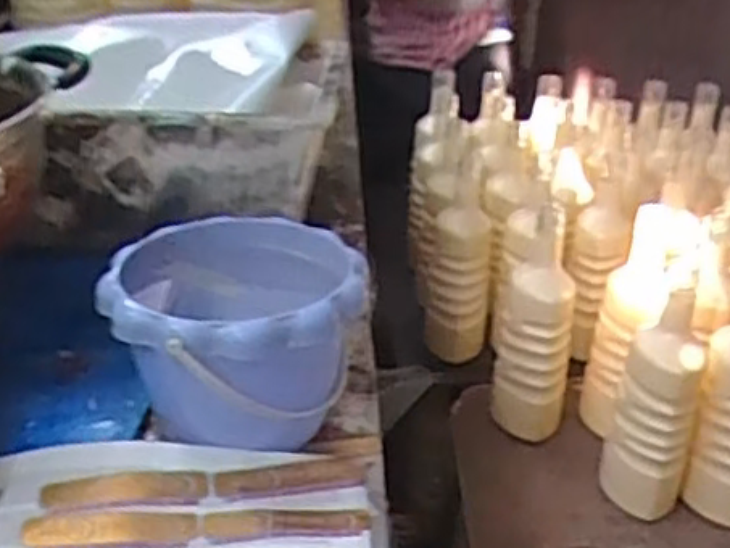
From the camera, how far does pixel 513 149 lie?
4.534ft

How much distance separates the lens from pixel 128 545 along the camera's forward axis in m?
0.533

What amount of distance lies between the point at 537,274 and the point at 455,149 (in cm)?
38.1

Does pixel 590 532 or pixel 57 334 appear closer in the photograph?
pixel 57 334

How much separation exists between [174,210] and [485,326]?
0.591 m

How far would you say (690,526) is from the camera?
3.232ft

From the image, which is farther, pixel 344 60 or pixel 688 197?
pixel 688 197

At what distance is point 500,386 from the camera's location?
1130mm

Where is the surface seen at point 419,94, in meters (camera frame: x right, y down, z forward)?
(0.103, -0.338, 1.878)

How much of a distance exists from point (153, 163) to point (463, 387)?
0.610 metres

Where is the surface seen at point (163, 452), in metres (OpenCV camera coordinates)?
(-0.117, 0.104, 0.581)

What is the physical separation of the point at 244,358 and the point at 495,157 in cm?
97.8

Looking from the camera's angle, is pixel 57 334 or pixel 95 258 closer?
pixel 57 334

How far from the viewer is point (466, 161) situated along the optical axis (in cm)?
130.9

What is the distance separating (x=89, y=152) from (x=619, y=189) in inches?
29.16

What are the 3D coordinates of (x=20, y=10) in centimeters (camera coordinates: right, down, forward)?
(-44.6, -34.1, 128.5)

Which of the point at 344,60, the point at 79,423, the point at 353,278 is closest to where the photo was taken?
the point at 353,278

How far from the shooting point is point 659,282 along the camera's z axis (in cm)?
111.2

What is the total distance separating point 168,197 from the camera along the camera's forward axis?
32.78 inches

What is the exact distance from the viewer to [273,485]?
576 mm

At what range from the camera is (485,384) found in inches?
49.22

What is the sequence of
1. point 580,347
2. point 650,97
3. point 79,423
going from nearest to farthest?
1. point 79,423
2. point 580,347
3. point 650,97

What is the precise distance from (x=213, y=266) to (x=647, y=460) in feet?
1.745
